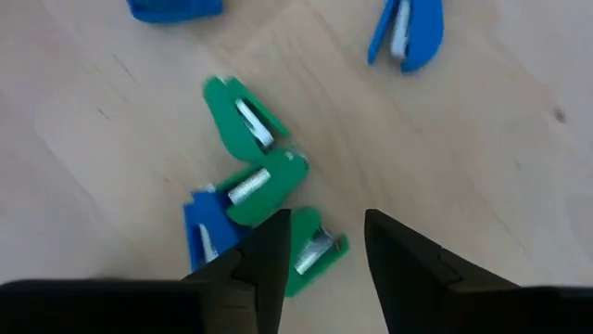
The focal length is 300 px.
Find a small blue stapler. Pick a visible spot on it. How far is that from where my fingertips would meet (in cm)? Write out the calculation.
Where the fingertips would meet: at (327, 222), depth ≈ 11.0 cm
Small blue stapler: at (417, 14), depth ≈ 11.1 cm
Forward = object depth − fingertip depth = 11.1 − 11.0 = 0.1 cm
Right of the fingertips ≈ 3.4 cm
Down from the fingertips ≈ -7.7 cm
Distance = √(forward² + right² + down²) = √(0.1² + 3.4² + (-7.7)²) = 8.4 cm
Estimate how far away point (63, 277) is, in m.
0.156
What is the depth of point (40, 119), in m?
0.152
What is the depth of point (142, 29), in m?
0.142
